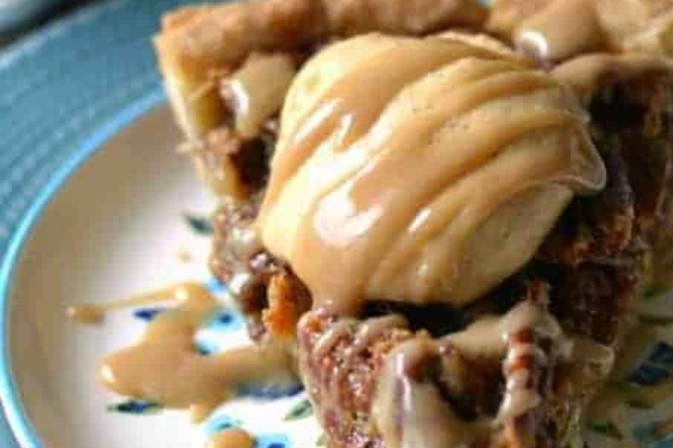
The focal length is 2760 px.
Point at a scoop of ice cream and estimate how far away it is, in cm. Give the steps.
Location: (420, 168)
Endpoints: (259, 216), (585, 118)
Size in pixels = sqrt((585 - 259)^2 + (216 - 118)^2) = 340 px
True size ≈ 5.4 cm
Depth = focal length * true size / size in pixels = 2760 * 5.4 / 340 = 43.8 cm
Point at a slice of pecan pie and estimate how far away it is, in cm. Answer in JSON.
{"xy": [440, 216], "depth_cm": 43.3}
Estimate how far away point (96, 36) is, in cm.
54.9
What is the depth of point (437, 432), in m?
0.418
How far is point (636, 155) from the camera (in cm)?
47.3
